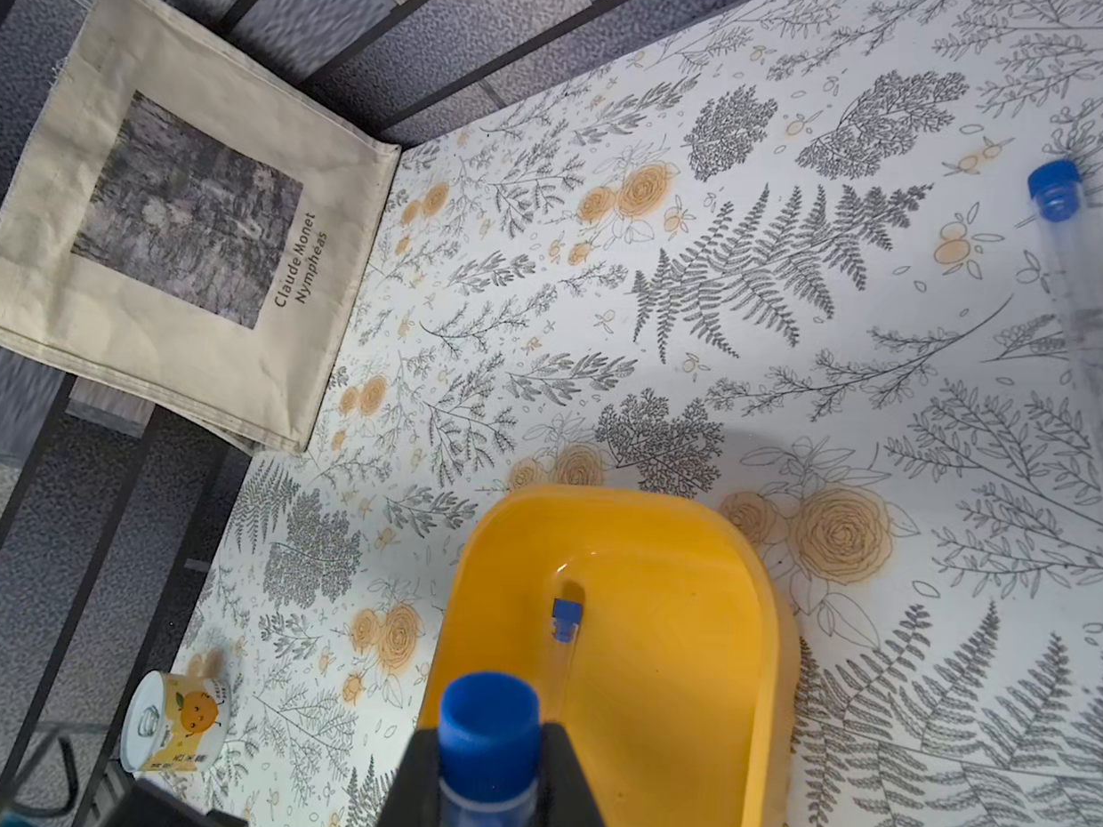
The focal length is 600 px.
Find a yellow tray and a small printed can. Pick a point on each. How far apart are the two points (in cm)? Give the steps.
Yellow tray: at (676, 706), depth ≈ 27.9 cm
Small printed can: at (178, 710), depth ≈ 50.9 cm
Difference in the image plane ≈ 36.4 cm
Depth difference = 50.9 − 27.9 = 23.0 cm
Straight-line distance = √(difference in the image plane² + depth difference²) = √(36.4² + 23.0²) = 43.1 cm
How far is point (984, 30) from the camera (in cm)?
29.3
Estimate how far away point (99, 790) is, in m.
0.669
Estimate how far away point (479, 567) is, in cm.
31.9
